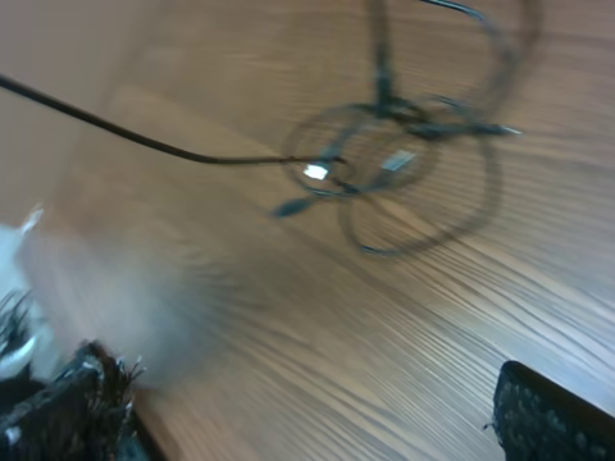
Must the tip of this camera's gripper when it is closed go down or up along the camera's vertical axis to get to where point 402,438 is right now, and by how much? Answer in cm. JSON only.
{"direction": "down", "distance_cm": 13.6}

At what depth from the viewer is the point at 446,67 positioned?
0.437 meters

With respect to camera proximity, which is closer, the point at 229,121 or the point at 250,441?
the point at 250,441

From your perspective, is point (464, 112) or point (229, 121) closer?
point (464, 112)

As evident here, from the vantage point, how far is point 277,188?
513 millimetres

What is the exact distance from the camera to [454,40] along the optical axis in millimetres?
443

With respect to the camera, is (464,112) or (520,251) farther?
(464,112)

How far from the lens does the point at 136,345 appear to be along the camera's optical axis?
1.836ft

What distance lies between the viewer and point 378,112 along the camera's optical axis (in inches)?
18.38

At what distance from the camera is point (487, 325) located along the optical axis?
331 mm

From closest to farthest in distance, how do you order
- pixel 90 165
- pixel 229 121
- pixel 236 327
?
pixel 236 327, pixel 229 121, pixel 90 165

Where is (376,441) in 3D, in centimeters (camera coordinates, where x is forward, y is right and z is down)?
(34.9, 5.8, 17.8)

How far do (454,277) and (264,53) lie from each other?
0.451 meters

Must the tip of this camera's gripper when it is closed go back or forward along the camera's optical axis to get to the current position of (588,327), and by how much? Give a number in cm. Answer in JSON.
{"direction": "forward", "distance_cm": 19.9}

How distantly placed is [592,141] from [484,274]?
0.460 feet

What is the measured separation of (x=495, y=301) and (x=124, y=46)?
87.2cm

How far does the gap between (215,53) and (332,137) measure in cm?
33.6

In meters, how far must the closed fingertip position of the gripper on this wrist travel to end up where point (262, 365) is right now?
0.362

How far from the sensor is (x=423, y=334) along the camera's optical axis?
0.357m

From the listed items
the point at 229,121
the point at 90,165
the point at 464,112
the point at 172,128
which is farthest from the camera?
the point at 90,165

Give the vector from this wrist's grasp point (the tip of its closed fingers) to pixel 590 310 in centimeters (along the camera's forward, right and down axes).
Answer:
(20.2, 20.4, 2.4)

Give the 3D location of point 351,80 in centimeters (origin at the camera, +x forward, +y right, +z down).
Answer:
(50.7, 5.5, -18.5)

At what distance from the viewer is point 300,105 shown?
540mm

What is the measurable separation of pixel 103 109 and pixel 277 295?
0.656m

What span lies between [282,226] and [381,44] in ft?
0.825

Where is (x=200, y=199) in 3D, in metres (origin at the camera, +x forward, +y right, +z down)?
(0.589, -0.150, -0.044)

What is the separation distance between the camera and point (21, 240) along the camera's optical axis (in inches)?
34.43
